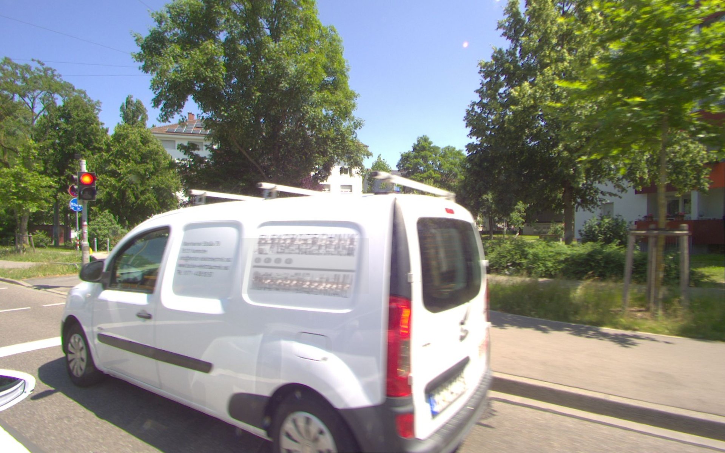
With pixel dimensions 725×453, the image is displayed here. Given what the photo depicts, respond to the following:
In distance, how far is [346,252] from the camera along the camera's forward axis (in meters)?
2.08

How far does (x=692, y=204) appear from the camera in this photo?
743 inches

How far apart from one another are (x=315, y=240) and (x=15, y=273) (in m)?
14.8

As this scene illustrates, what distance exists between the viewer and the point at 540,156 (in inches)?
569

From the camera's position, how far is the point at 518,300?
6322 mm

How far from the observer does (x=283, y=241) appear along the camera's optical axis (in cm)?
235

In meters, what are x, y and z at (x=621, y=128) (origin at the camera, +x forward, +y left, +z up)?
(5.61, -3.91, 1.53)

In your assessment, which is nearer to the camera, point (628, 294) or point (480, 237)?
point (480, 237)

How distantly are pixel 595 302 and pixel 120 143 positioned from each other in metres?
35.3

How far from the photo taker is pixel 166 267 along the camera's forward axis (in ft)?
9.58

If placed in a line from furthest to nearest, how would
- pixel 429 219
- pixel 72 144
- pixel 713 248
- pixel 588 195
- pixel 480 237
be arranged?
pixel 72 144 > pixel 713 248 > pixel 588 195 > pixel 480 237 > pixel 429 219

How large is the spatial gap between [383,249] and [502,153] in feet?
45.1

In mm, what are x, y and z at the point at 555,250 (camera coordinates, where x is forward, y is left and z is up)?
(9973, -5183, -453)

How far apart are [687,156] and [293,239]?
1221 centimetres

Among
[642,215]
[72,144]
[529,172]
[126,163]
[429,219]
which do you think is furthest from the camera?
[72,144]

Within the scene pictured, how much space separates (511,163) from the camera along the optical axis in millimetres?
14841

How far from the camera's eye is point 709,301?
5.80 meters

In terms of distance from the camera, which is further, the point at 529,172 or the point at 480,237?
the point at 529,172

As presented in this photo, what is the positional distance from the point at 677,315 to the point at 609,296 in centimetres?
96

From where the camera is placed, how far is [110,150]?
3134 centimetres

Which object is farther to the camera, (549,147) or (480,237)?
(549,147)

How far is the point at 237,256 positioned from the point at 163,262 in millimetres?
813

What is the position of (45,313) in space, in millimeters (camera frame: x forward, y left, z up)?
(7029, 6020, -1456)
